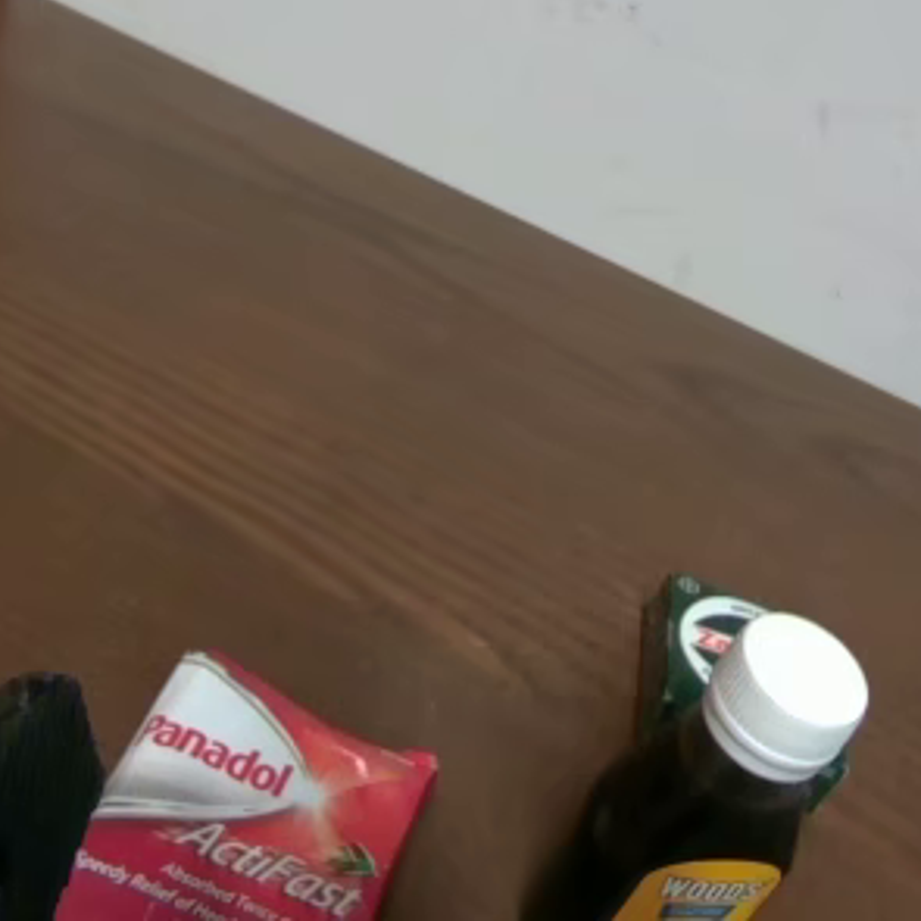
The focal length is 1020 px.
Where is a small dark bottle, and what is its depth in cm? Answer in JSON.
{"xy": [679, 853], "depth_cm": 21.7}
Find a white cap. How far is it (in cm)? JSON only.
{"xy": [788, 691], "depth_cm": 20.4}
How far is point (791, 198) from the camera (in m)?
0.581
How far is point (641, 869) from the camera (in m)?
0.222
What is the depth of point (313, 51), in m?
0.631
